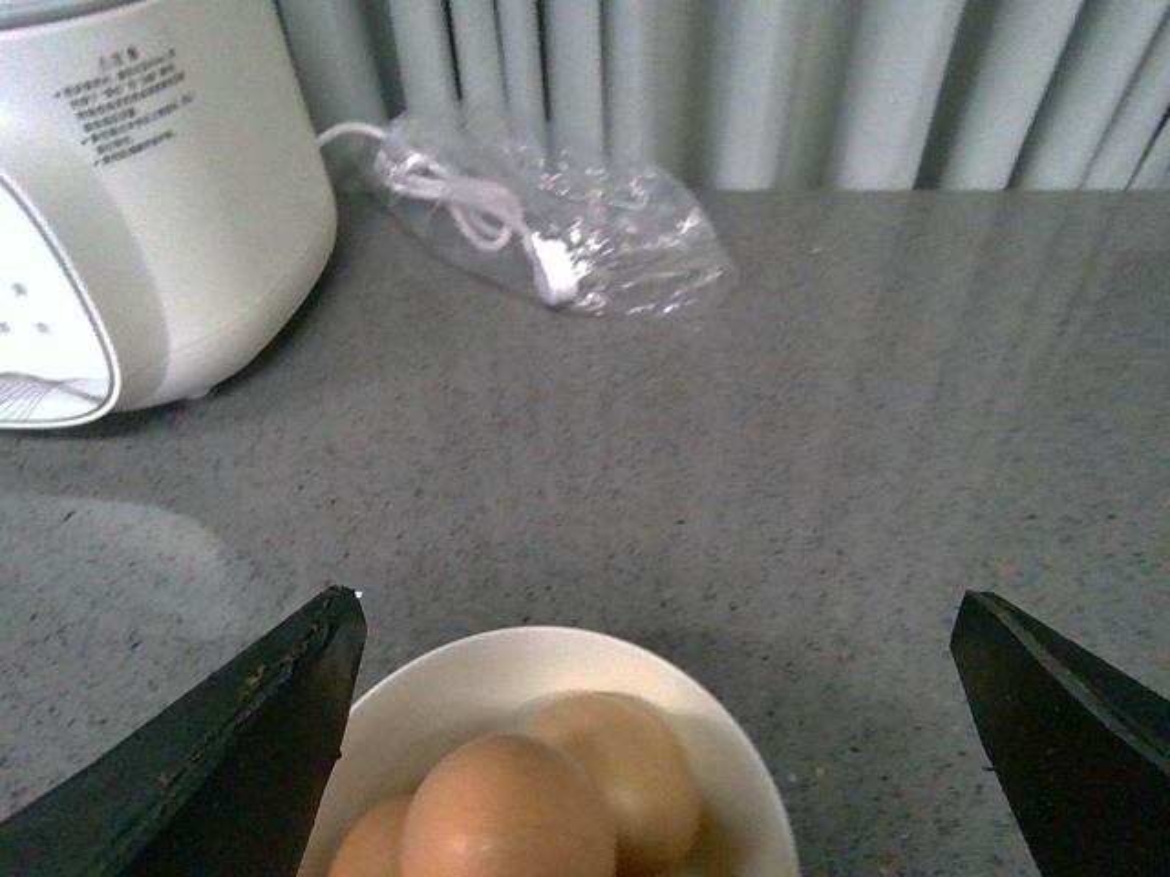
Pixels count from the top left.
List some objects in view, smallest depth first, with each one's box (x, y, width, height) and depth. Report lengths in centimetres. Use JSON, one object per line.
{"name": "brown egg", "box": [402, 734, 214, 143], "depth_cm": 13.1}
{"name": "brown egg", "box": [528, 692, 174, 185], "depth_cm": 17.7}
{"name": "white bowl", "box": [298, 627, 501, 250], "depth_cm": 19.6}
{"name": "white rice cooker", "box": [0, 0, 336, 428], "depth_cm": 27.6}
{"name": "clear plastic bag", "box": [322, 113, 413, 203], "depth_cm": 38.5}
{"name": "white power cord", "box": [316, 122, 262, 185], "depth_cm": 43.4}

